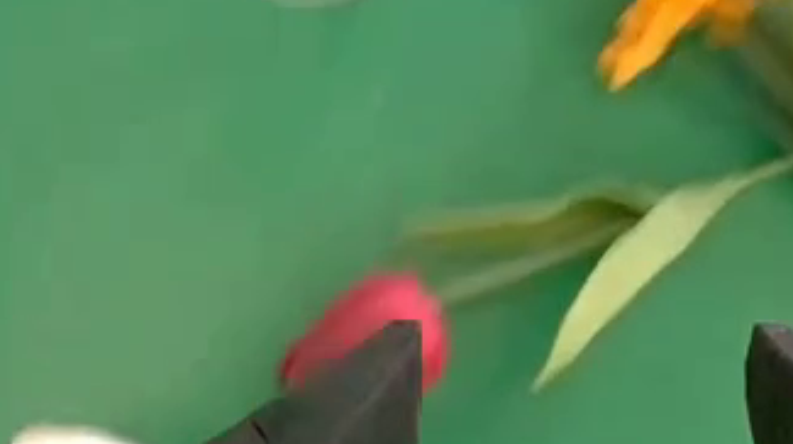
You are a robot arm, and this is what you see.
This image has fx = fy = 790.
Query: distance from fingertips to the maroon tulip?
Result: 0.116m
